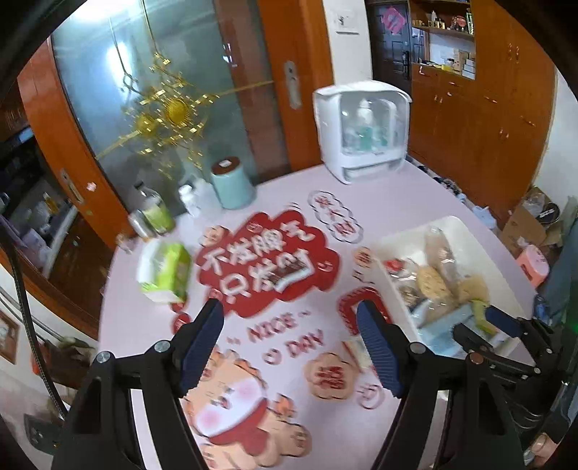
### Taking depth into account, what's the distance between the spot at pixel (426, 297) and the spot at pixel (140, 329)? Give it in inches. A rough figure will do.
25 in

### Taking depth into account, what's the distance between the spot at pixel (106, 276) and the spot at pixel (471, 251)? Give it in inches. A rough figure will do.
81 in

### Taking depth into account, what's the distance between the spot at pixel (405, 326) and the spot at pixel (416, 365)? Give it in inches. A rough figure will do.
12 in

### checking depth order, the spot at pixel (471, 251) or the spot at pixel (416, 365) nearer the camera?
the spot at pixel (416, 365)

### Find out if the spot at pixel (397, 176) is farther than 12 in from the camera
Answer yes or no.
yes

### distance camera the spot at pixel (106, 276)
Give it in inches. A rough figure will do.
51 in

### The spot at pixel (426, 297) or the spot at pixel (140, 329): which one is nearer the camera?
the spot at pixel (426, 297)

